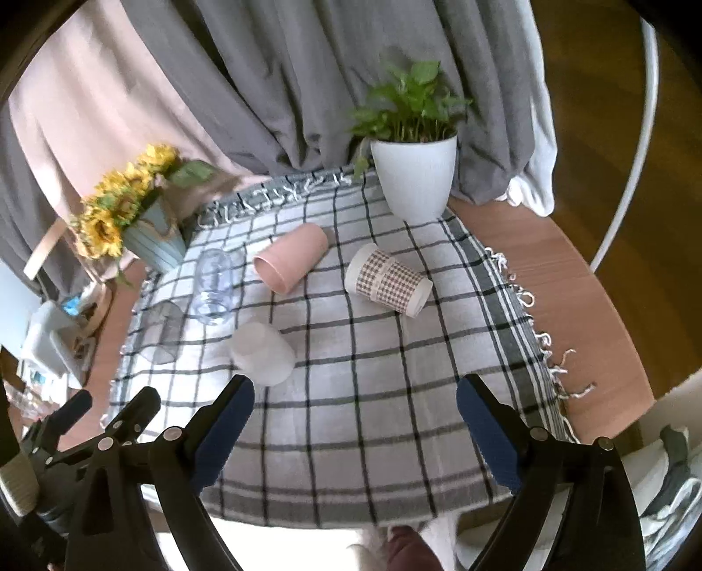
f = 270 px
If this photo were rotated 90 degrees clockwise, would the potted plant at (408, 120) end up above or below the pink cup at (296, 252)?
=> below
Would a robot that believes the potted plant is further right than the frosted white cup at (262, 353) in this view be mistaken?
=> no
